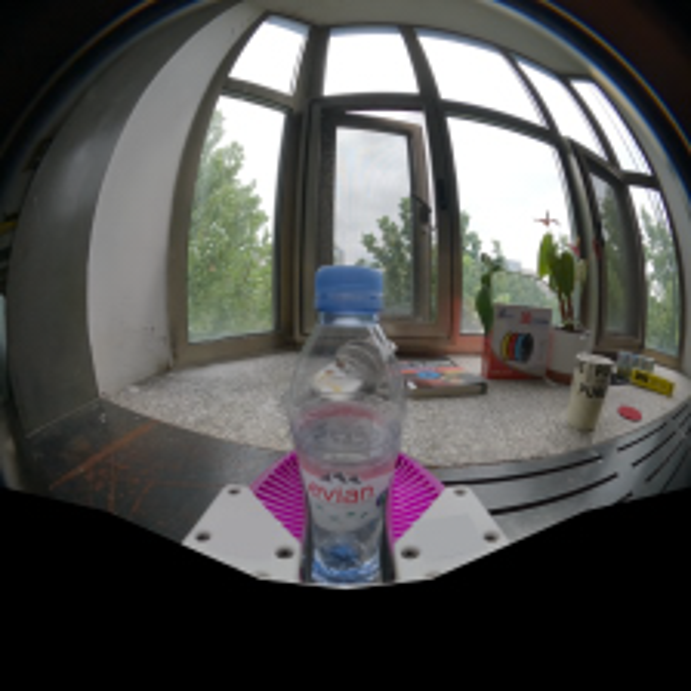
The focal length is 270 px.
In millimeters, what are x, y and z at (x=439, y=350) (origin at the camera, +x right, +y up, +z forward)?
(340, -20, 942)

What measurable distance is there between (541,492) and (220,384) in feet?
2.26

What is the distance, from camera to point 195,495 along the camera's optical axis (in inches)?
9.23

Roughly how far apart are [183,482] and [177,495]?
0.03 meters

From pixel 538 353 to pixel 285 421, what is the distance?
687 mm

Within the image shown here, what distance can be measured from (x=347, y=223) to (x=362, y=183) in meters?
0.19

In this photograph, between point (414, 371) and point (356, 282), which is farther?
point (414, 371)

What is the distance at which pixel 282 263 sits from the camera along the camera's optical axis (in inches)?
38.68

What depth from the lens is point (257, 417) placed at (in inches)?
17.74

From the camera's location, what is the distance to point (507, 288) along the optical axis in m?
0.92

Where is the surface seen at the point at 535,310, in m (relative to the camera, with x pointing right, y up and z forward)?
(0.527, 0.096, 0.612)

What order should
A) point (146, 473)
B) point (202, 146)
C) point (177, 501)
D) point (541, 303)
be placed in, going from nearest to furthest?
point (177, 501)
point (146, 473)
point (202, 146)
point (541, 303)

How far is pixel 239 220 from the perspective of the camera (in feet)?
2.80

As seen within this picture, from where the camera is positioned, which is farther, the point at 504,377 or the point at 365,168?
the point at 365,168

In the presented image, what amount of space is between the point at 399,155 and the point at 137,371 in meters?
1.20

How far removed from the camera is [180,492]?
23.2cm

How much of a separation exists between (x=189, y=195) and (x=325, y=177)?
1.758ft

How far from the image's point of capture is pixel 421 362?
77.9cm

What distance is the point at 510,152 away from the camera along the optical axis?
31.34 inches

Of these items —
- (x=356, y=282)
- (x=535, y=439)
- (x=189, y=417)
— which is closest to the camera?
(x=356, y=282)

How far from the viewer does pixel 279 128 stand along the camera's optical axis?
33.92 inches

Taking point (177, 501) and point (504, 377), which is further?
point (504, 377)

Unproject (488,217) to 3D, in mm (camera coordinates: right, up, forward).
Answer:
(573, 509, 882)
